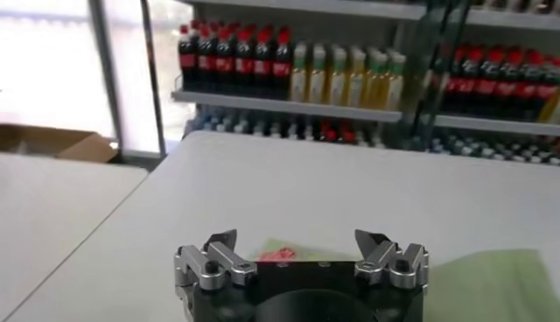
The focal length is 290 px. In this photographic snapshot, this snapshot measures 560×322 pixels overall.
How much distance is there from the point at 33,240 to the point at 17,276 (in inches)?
2.07

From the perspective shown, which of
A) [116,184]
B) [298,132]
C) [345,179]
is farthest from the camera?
[298,132]

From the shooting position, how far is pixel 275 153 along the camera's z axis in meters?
0.570

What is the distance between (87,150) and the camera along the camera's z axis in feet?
5.975

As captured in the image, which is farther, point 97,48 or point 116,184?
point 97,48

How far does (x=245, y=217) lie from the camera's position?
1.301ft

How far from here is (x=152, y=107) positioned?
6.125 ft

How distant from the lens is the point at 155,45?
162.6 cm

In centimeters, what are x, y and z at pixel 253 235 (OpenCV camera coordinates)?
(-3.4, 8.9, 36.7)

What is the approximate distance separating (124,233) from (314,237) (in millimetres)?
237

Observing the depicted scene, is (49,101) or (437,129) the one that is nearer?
(437,129)

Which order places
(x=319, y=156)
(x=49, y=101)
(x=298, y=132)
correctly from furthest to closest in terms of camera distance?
1. (x=49, y=101)
2. (x=298, y=132)
3. (x=319, y=156)

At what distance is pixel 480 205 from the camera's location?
1.517ft

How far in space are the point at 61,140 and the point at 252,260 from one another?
7.107 feet

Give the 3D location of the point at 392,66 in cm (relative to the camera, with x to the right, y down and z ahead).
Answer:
(41.5, -36.8, 106.2)

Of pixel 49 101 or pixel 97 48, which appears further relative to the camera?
pixel 49 101

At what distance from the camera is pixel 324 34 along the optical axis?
1.301 meters

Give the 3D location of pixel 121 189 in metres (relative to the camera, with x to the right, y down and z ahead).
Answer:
(-0.239, 0.036, 0.431)

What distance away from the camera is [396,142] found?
1.122 meters

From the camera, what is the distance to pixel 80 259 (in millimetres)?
316

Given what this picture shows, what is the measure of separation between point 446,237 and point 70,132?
7.796ft

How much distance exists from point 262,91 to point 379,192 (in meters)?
0.774

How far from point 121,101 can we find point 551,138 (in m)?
2.339
